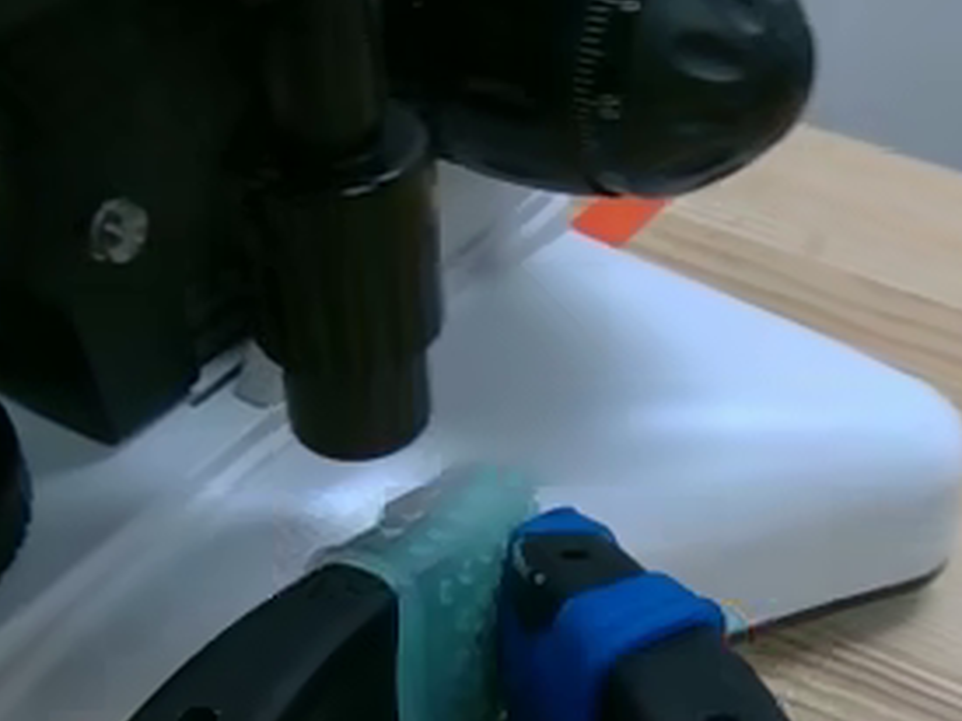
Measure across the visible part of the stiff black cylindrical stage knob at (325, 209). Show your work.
Physical span: about 2.4 cm
Edges: (248, 216), (432, 200)
Span in the image = sqrt((432 - 248)^2 + (216 - 200)^2) = 185 px
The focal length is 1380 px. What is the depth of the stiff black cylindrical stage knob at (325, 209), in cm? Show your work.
Distance = focal length * physical span / span in the image = 1380 * 2.4 / 185 = 17.9 cm
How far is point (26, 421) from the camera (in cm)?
22.4
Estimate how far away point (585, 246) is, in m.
0.295
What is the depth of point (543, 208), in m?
0.289
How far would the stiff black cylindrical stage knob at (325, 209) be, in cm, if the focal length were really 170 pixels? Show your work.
Distance = focal length * physical span / span in the image = 170 * 2.4 / 185 = 2.2 cm
